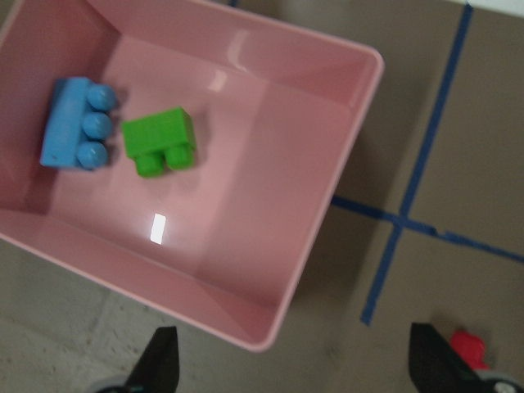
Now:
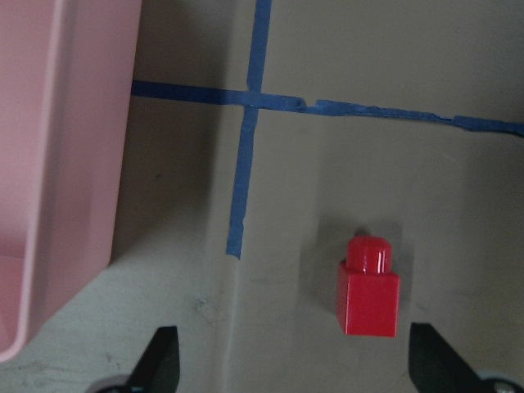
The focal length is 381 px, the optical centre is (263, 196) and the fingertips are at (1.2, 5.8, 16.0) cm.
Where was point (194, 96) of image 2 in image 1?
[362, 211]
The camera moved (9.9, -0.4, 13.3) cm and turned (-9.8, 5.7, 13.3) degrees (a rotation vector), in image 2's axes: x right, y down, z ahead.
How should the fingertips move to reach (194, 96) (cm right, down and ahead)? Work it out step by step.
In image 1: (362, 211)
Lens distortion: small
Without the rotation = (362, 211) rotated by (9.8, -5.7, -13.3) degrees = (317, 128)
Shift in x = 317 − 194 = 123 px
Pixels from centre = 317 − 263 = 54 px
Depth = (focal length × move right − pixels from centre × move ahead) / shift = (381 × 9.9 − 54 × 13.3) / 123 = (3771.9 − 718.2) / 123 = 3053.7 / 123 = 24.8 cm
Right of the camera = (x − centre x) × depth / focal length = (194 − 263) × 24.8 / 381 = -4.5 cm
Down from the camera = (y − centre y) × depth / focal length = (96 − 196) × 24.8 / 381 = -6.5 cm
Offset = (right, down, depth) − fingertips = (-4.5, -6.5, 24.8) − (1.2, 5.8, 16.0) = (-5.7, -12.3, 8.8) cm
Between the fingers? no
